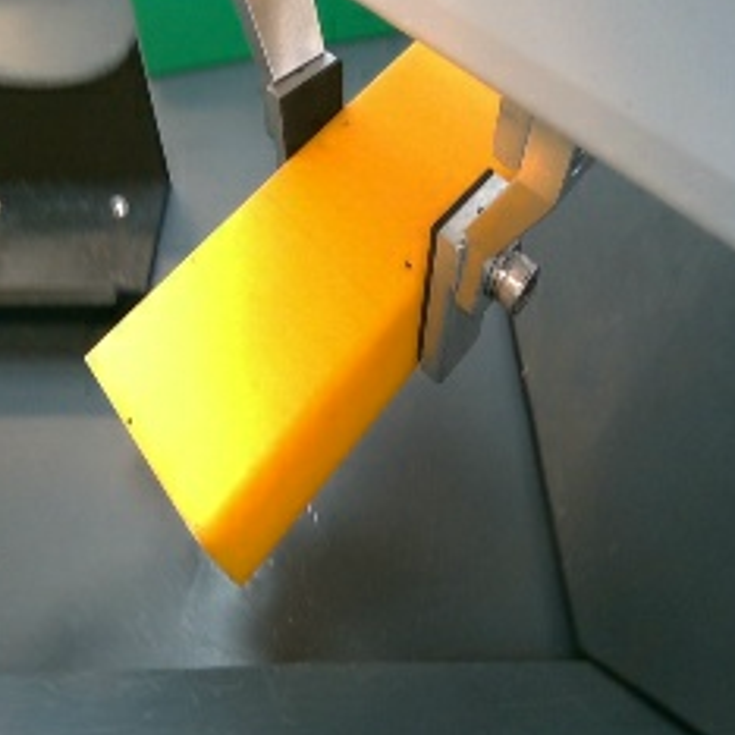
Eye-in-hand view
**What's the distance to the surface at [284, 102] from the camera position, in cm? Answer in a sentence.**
The surface at [284, 102] lies at roughly 14.2 cm from the camera.

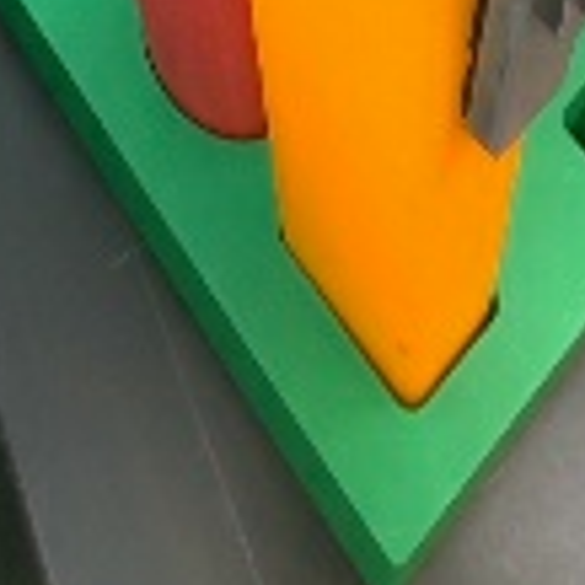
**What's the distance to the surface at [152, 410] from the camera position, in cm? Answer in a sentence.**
The surface at [152, 410] lies at roughly 26.6 cm from the camera.

